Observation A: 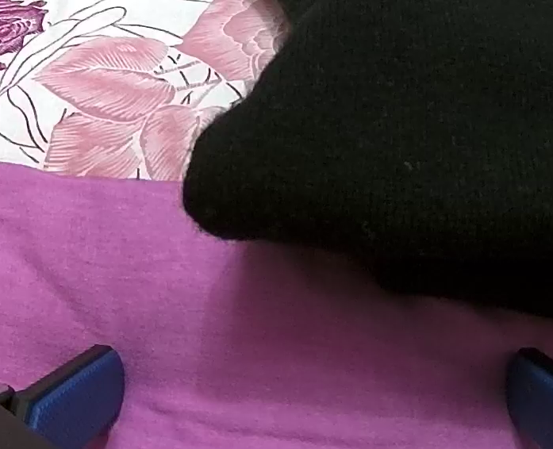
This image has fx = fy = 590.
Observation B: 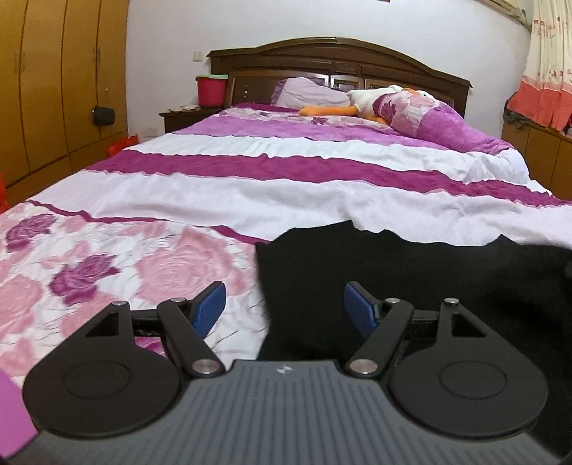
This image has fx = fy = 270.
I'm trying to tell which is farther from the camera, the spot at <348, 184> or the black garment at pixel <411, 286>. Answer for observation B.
the spot at <348, 184>
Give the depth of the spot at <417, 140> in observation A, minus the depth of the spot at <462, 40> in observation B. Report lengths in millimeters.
-1343 mm
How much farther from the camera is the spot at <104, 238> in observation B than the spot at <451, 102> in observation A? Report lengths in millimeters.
179 mm
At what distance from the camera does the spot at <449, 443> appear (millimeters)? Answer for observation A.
about 119 mm
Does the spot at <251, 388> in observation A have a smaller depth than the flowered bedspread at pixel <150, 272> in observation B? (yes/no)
yes
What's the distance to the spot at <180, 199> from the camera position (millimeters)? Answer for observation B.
about 387 mm
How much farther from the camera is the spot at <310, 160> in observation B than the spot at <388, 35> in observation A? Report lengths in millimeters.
497 mm
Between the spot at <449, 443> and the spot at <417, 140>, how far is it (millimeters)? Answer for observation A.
about 65 mm
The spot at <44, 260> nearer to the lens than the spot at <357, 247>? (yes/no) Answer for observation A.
no
